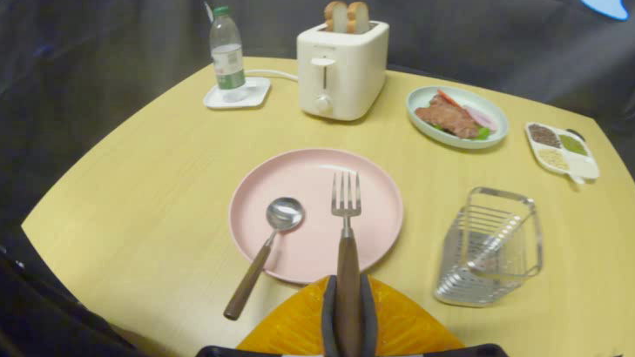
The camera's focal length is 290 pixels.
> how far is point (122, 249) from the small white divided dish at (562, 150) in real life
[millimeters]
759
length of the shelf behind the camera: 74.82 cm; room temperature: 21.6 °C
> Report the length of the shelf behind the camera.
74.82 cm
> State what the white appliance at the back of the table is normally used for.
Toasting bread
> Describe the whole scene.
A light wooden-looking table is set with several kitchen items against a dark backdrop. A pink plate with a spoon on it is near the middle, and a gripper at the bottom of the view holds a fork over it. Around it are a wire basket, a dish of food, a small divided dish, a bottle and a white appliance with bread.
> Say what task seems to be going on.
The gripper seems to be moving cutlery between the plate and the wire basket.
